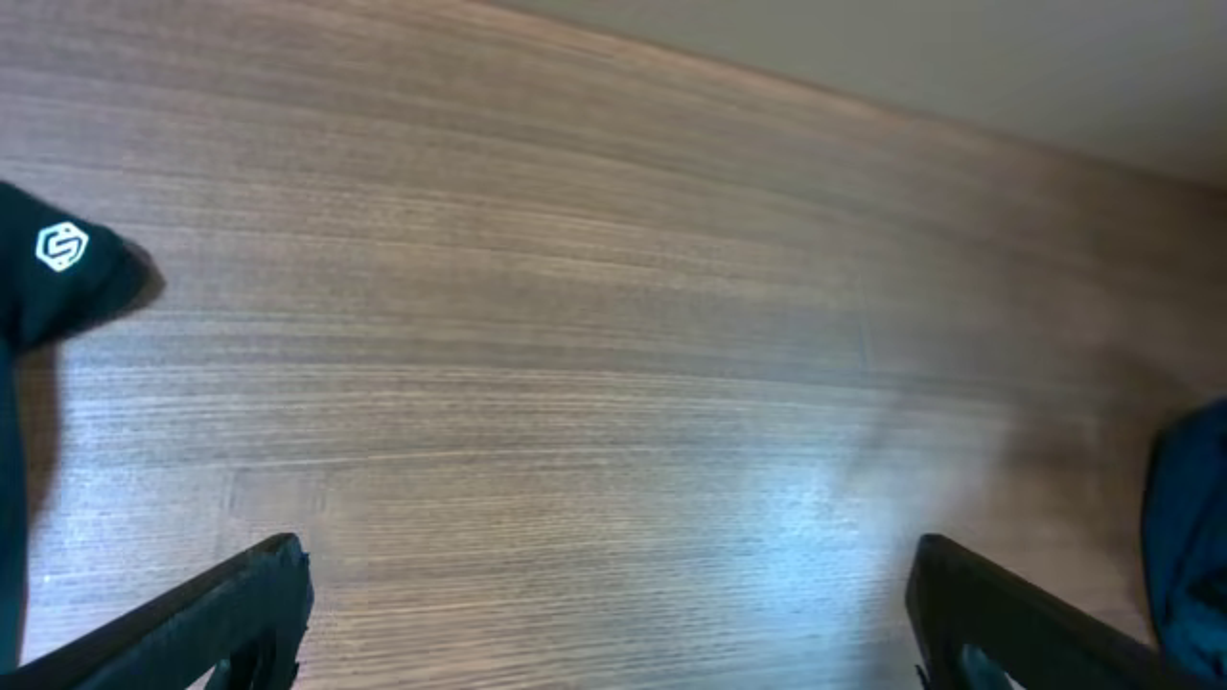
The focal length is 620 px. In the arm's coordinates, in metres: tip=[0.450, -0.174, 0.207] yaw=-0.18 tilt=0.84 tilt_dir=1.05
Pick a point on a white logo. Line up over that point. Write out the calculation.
White logo: pixel (62, 238)
Where the gripper would land: (445, 556)
Offset right in the image ≈ -0.167 m
Offset up in the image ≈ 0.120 m
Image right, in the arm's axes = (cos(yaw), sin(yaw)) = (cos(-0.18), sin(-0.18)) = (0.984, -0.179)
Image up, in the arm's axes = (-sin(yaw), cos(yaw)) = (0.179, 0.984)
Move = offset right × image right + offset up × image up = -0.167 × (0.984, -0.179) + 0.120 × (0.179, 0.984) = (-0.143, 0.148) m
New position = tip + move = (0.450, -0.174) + (-0.143, 0.148) = (0.307, -0.026) m
Length of the move = √((-0.143)² + 0.148²) = 0.206 m
Already lined up (within 0.02 m)? 0.206 ≥ 0.02, so no
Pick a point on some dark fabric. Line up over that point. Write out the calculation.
Dark fabric: pixel (73, 276)
Where the gripper would land: (445, 556)
Offset right in the image ≈ -0.162 m
Offset up in the image ≈ 0.106 m
Image right, in the arm's axes = (cos(yaw), sin(yaw)) = (cos(-0.18), sin(-0.18)) = (0.984, -0.179)
Image up, in the arm's axes = (-sin(yaw), cos(yaw)) = (0.179, 0.984)
Move = offset right × image right + offset up × image up = -0.162 × (0.984, -0.179) + 0.106 × (0.179, 0.984) = (-0.140, 0.133) m
New position = tip + move = (0.450, -0.174) + (-0.140, 0.133) = (0.310, -0.041) m
Length of the move = √((-0.140)² + 0.133²) = 0.193 m
Already lined up (within 0.02 m)? 0.193 ≥ 0.02, so no
